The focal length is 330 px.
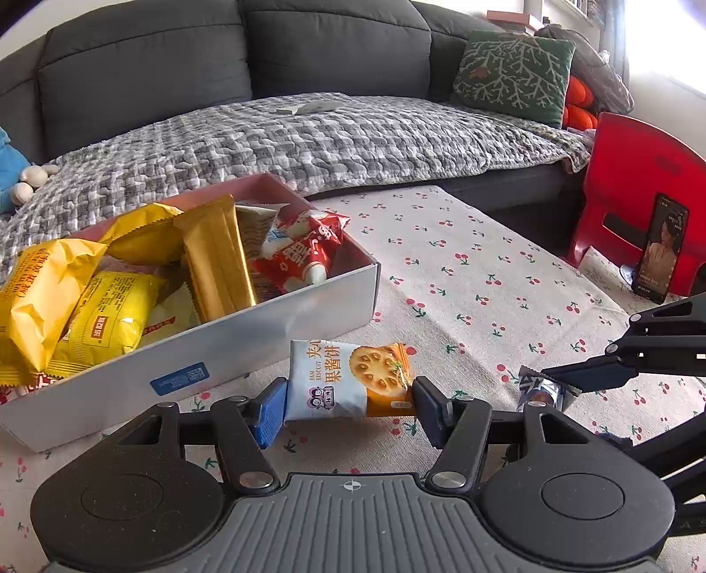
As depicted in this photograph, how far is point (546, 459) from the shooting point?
0.060 metres

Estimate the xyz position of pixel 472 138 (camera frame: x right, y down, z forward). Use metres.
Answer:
(0.197, -0.278, 0.472)

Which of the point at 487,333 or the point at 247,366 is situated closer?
the point at 247,366

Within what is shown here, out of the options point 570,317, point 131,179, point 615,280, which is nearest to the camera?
point 570,317

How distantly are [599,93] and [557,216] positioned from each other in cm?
67.6

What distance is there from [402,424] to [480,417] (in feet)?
0.263

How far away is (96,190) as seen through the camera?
27.6 cm

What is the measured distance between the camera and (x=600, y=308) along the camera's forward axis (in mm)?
241

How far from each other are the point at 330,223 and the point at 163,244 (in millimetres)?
114

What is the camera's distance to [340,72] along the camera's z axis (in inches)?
29.13

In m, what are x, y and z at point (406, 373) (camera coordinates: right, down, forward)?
(0.024, 0.032, 0.149)

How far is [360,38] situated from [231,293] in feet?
3.073

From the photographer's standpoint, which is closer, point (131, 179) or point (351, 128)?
point (131, 179)

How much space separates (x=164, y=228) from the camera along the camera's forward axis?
0.616 feet

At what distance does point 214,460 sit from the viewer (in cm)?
13.9

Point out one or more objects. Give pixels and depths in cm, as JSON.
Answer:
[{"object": "sofa", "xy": [309, 53], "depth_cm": 68.1}, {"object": "snack-filled box", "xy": [309, 317], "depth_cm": 18.2}, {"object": "cherry-print worktop", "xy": [485, 273], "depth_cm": 26.9}, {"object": "jam biscuit packet", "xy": [348, 381], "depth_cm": 14.2}]

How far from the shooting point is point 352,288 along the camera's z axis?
0.617 feet

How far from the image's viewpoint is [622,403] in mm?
164
